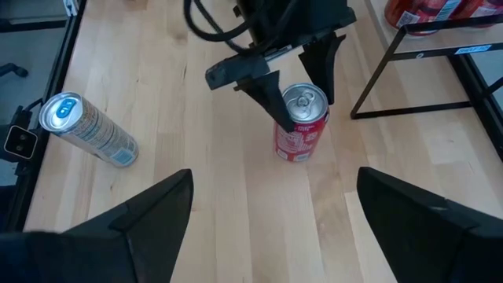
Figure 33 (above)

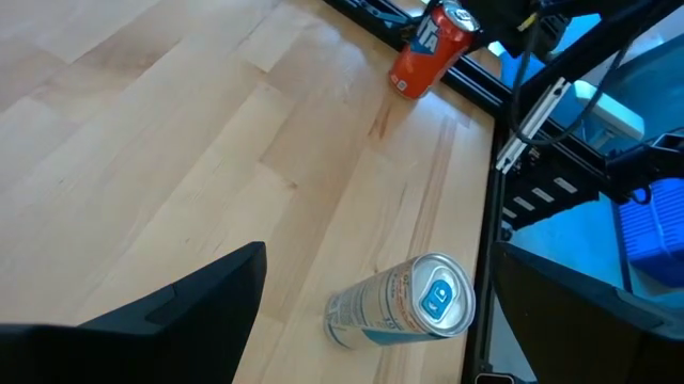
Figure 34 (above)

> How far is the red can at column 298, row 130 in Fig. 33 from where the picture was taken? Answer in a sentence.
The range from the camera to the red can at column 298, row 130 in Fig. 33 is 30 centimetres.
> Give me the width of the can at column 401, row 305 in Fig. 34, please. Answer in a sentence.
To grasp the can at column 401, row 305 in Fig. 34, the gripper must open about 5 centimetres.
